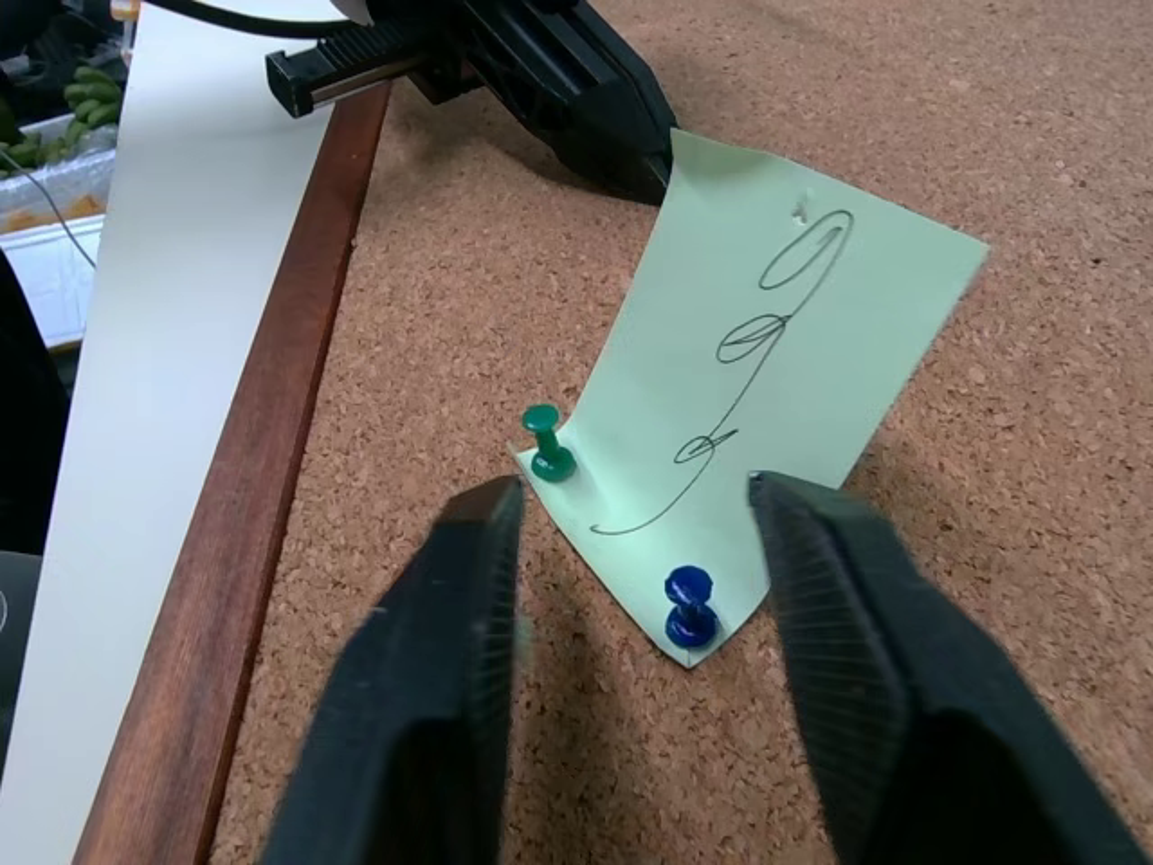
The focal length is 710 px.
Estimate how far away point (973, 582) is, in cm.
10.9
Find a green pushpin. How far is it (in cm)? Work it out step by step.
Pixel: (546, 446)
Edges: (541, 405), (557, 481)
Size in the image = √((557 - 541)² + (481 - 405)²) = 78 px
Actual size ≈ 1.5 cm
Depth = focal length · actual size / size in the image = 710 · 1.5 / 78 = 13.7 cm
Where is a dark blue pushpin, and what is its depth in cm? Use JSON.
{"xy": [687, 602], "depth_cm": 10.0}
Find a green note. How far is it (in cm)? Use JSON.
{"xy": [766, 388], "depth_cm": 10.9}
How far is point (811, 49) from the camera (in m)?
0.229
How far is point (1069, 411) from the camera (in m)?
0.127
